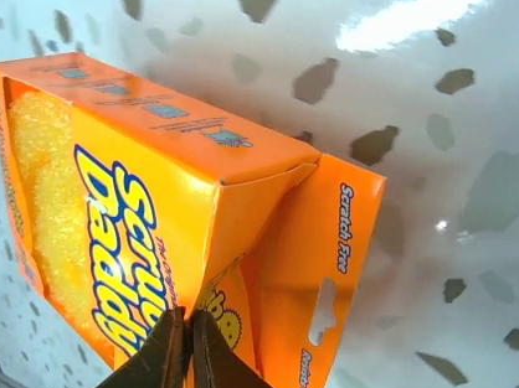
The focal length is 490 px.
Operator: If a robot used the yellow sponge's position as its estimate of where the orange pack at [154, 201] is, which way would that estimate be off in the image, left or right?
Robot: left
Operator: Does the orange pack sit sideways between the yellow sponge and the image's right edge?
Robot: yes
